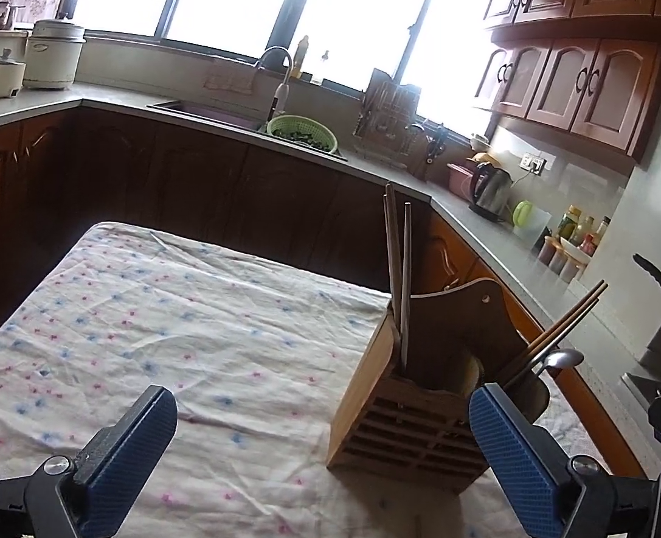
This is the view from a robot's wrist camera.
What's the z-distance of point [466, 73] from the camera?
185.5 centimetres
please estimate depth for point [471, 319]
29.2 centimetres
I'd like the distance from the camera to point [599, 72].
90.6 centimetres
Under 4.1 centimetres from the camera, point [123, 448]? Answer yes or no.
no
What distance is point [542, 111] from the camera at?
121.6 centimetres
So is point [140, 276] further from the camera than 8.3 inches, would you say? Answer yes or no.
yes
